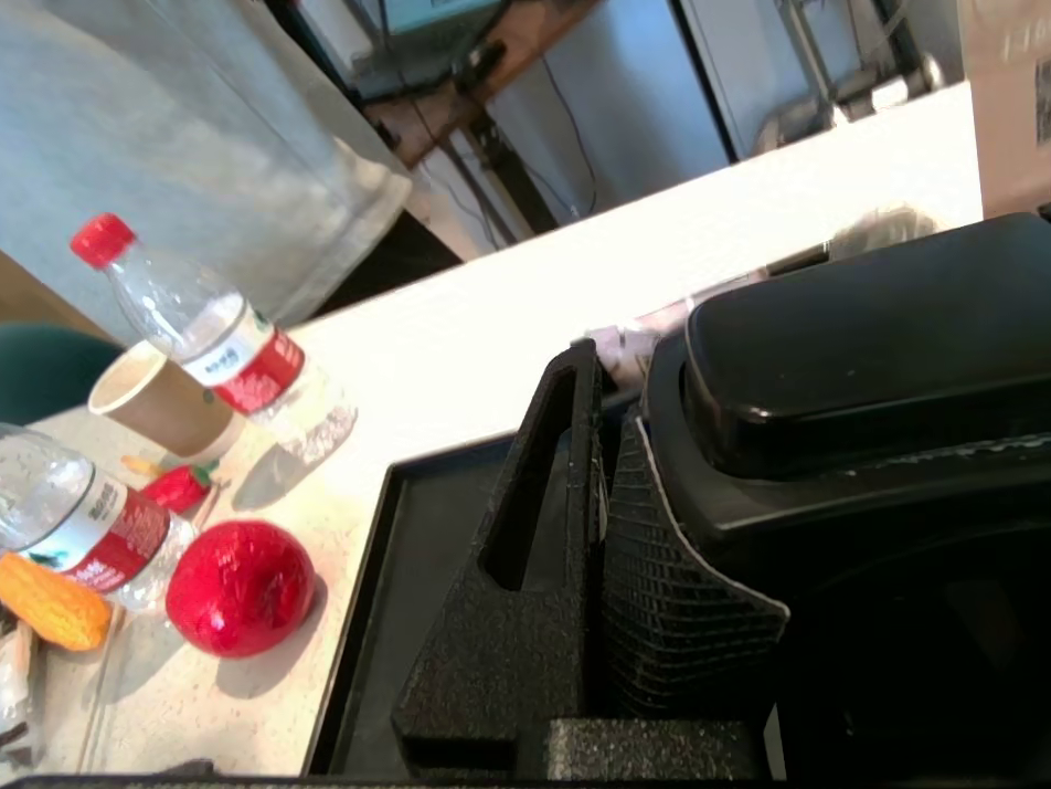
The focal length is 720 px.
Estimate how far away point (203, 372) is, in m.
0.476
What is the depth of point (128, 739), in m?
0.443
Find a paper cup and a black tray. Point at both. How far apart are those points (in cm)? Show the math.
Paper cup: at (149, 399), depth ≈ 55.6 cm
Black tray: at (418, 532), depth ≈ 44.2 cm
Difference in the image plane ≈ 25.7 cm
Depth difference = 55.6 - 44.2 = 11.4 cm
Straight-line distance = sqrt(difference in the image plane^2 + depth difference^2) = sqrt(25.7^2 + 11.4^2) = 28.1 cm
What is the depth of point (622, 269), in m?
0.518
